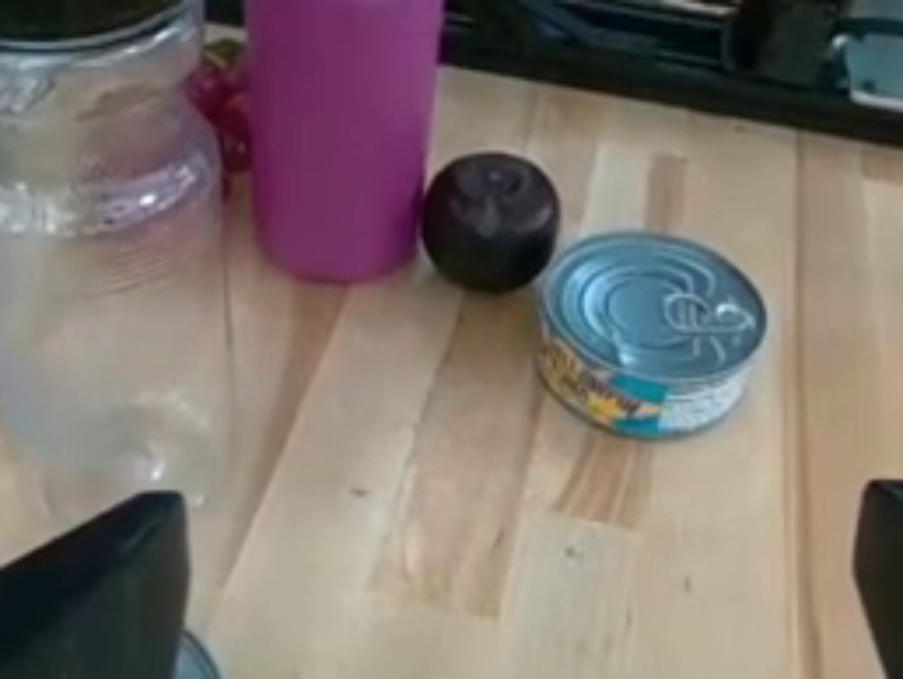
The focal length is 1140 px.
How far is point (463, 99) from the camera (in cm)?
58.5
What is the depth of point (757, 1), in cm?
57.0
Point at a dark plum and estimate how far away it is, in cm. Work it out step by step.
Position in the image: (491, 222)
Endpoints: (473, 290), (507, 154)
Size in the image = √((507 − 473)² + (290 − 154)²) = 140 px
True size ≈ 5.6 cm
Distance from the camera = focal length × true size ÷ size in the image = 1140 × 5.6 ÷ 140 = 45.6 cm
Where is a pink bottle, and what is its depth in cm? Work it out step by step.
Position in the image: (344, 50)
Endpoints: (247, 12), (438, 32)
Size in the image = √((438 − 247)² + (32 − 12)²) = 192 px
True size ≈ 6.8 cm
Distance from the camera = focal length × true size ÷ size in the image = 1140 × 6.8 ÷ 192 = 40.4 cm
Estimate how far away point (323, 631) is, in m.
0.356
